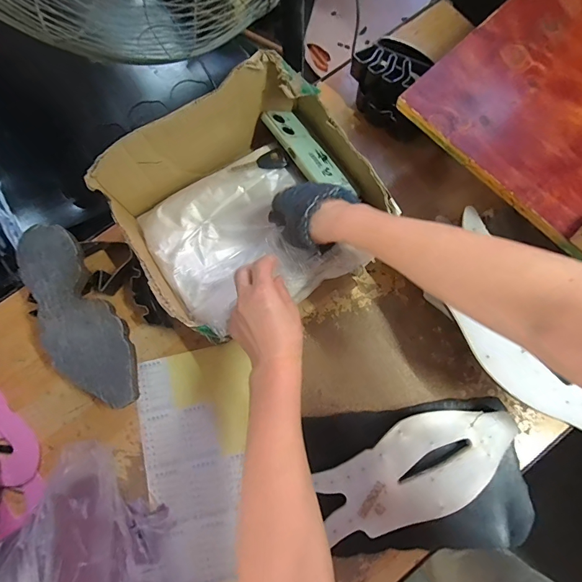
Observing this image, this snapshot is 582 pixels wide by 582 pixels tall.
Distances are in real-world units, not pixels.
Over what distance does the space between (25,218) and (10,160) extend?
0.173 meters

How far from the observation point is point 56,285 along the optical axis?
18.88 inches

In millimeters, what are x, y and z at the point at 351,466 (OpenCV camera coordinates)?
(73, 212, 448)

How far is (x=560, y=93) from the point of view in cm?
39.9

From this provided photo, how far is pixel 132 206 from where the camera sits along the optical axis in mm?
521

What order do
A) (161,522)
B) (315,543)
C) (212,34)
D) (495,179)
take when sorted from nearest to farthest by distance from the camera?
(315,543), (495,179), (161,522), (212,34)

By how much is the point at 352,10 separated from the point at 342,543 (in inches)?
68.72

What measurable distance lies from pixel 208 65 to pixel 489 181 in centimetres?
83.9

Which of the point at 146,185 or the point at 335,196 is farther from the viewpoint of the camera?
the point at 146,185

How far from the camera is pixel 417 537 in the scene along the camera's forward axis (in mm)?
446

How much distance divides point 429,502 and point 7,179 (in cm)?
107.8

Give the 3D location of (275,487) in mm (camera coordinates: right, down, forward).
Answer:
(-12, 149, 282)

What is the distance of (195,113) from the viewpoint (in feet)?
1.457

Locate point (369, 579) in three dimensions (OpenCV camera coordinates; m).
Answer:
(0.093, 0.342, 0.439)

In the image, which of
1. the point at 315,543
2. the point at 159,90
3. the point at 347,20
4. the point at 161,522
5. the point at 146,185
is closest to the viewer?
the point at 315,543

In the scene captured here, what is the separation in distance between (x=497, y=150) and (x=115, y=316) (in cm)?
47.9

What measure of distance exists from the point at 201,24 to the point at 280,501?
2.305 feet

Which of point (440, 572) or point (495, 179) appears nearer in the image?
point (495, 179)

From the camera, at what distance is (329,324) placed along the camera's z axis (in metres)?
0.515

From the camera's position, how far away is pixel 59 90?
0.949 metres

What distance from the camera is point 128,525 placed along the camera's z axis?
17.28 inches

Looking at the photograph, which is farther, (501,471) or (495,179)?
(501,471)

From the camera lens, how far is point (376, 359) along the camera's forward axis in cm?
50.2
